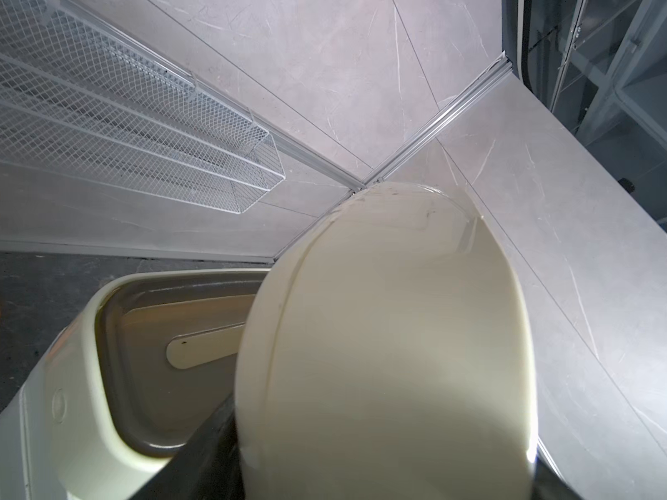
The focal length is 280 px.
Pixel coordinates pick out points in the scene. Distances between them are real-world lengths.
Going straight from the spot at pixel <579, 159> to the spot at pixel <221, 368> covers 824 millimetres.
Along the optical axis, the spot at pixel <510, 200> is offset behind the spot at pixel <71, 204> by 142 millimetres.
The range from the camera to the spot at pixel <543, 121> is 657 millimetres.
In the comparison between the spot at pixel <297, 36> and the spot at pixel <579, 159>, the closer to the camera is the spot at pixel <297, 36>.
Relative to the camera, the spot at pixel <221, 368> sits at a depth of 212 millimetres.
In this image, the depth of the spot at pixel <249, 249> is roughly 961 millimetres.
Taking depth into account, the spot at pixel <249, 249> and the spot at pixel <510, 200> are 796 millimetres apart.
